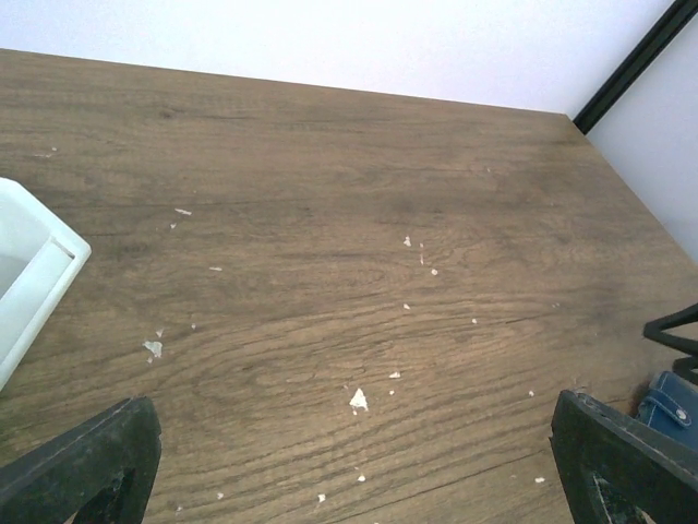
1. what depth is the white bin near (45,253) at
about 288 mm
2. Side of the white bin with respect to the end effector: left or right?
left
